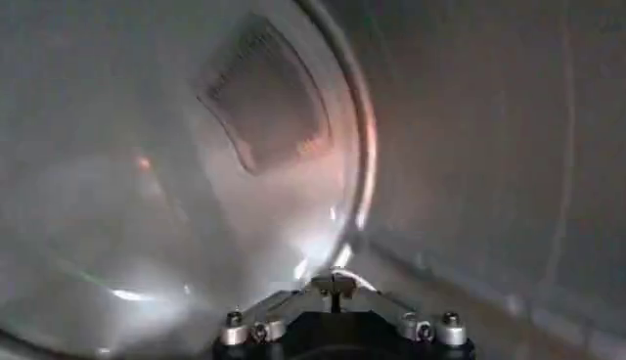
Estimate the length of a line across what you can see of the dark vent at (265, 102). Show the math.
Real span ≈ 21.7 cm
Edge pixels: (227, 44), (302, 158)
Apparent span = sqrt((302 - 227)^2 + (158 - 44)^2) = 136 px
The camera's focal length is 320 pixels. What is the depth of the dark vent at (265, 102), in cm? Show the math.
Distance from the camera = focal length * real span / apparent span = 320 * 21.7 / 136 = 51.1 cm
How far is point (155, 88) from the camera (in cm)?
47.0
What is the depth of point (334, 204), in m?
0.598
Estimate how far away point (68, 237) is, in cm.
45.3
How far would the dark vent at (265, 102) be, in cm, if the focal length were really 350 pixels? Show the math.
Distance from the camera = focal length * real span / apparent span = 350 * 21.7 / 136 = 55.8 cm
